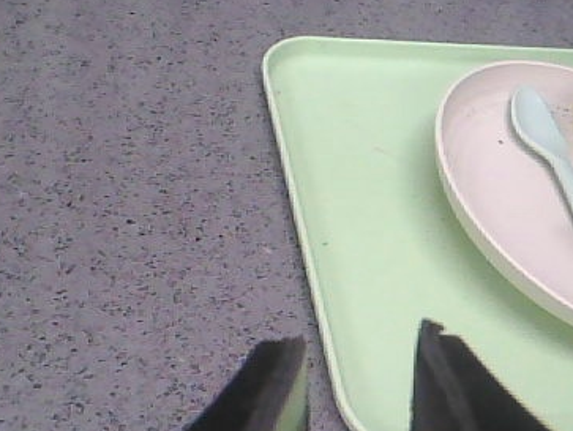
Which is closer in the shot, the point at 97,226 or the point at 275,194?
the point at 97,226

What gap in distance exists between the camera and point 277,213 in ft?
1.240

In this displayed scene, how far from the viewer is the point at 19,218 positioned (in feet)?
1.158

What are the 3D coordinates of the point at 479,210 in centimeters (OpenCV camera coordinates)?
(10.0, -0.2, 39.4)

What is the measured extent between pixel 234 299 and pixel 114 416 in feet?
0.233

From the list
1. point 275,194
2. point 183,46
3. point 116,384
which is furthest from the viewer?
point 183,46

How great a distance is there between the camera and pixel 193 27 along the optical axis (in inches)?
18.46

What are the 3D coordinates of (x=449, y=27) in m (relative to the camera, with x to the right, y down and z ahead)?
(0.111, -0.128, 0.521)

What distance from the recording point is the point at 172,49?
1.481 ft

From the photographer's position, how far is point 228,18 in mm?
481

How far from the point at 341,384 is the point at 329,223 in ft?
0.314

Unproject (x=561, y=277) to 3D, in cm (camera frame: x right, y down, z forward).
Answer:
(13.5, 3.0, 37.1)

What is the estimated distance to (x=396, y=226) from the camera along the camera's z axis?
0.382 meters

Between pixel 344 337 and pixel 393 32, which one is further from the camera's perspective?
pixel 393 32

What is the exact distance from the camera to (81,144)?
1.276ft

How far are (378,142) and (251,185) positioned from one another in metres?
0.080

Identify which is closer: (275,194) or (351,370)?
(351,370)

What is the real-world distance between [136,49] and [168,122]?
0.062m

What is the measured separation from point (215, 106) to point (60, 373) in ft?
0.570

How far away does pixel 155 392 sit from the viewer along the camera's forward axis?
306 millimetres

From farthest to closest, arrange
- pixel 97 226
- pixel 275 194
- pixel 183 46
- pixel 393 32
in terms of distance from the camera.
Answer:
pixel 393 32 → pixel 183 46 → pixel 275 194 → pixel 97 226

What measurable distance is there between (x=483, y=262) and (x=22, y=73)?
10.04 inches

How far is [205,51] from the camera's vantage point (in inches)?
17.94
